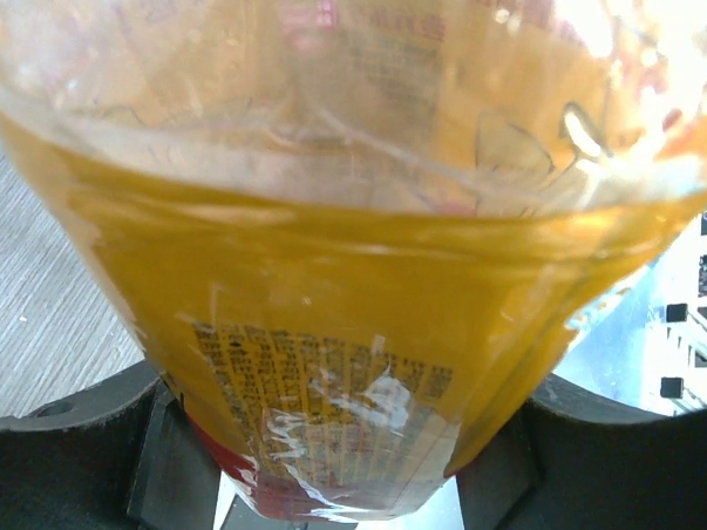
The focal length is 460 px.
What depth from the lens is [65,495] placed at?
0.057 metres

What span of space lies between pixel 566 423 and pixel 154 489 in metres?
0.070

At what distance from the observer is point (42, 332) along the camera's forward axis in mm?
276

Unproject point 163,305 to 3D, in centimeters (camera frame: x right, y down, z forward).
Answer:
(-2.4, 0.5, 5.7)

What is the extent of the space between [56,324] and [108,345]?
3.2 centimetres

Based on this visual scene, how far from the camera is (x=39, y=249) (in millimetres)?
283

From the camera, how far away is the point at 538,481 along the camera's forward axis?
0.228 ft

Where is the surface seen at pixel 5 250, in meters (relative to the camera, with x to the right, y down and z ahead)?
(-0.211, -0.009, 0.274)

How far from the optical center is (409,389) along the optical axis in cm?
6.4

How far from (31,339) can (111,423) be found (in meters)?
0.259

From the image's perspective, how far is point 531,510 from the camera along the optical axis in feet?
0.240

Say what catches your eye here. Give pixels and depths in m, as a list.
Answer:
- bottle (347, 272): 0.053 m

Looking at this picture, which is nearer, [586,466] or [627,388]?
[586,466]

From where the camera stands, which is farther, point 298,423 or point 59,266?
point 59,266

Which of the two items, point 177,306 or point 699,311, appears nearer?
point 177,306

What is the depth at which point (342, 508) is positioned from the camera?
11.5cm

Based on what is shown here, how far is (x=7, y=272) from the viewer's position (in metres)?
0.272

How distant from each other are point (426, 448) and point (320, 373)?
0.031 m
